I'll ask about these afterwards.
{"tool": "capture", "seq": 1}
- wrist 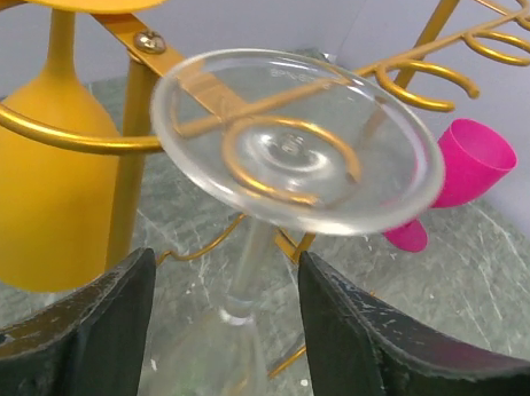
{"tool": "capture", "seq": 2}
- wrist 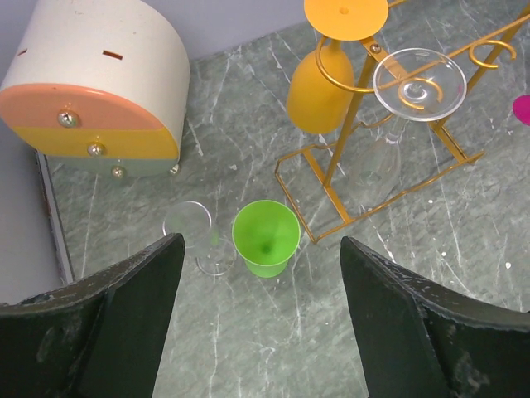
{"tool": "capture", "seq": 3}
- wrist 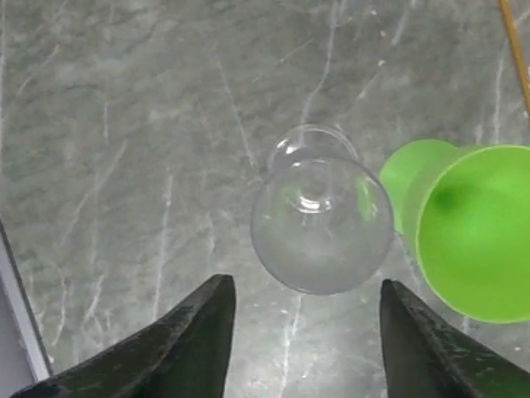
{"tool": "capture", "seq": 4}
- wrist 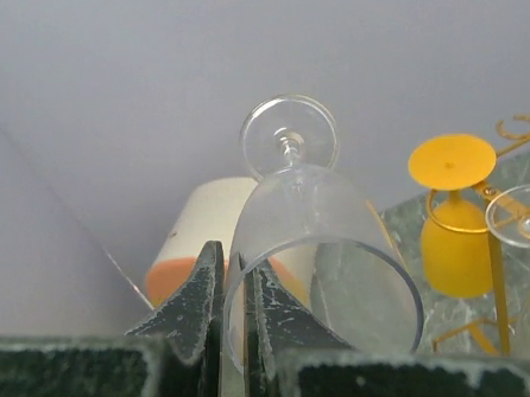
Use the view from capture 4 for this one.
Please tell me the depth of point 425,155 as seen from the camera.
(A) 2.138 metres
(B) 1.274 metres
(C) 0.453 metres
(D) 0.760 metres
C
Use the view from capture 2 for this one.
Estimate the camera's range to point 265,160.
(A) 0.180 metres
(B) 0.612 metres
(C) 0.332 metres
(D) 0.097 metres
B
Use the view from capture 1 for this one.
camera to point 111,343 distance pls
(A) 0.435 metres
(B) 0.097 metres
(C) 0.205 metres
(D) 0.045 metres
B
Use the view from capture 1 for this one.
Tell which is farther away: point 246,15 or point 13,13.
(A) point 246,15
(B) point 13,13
A
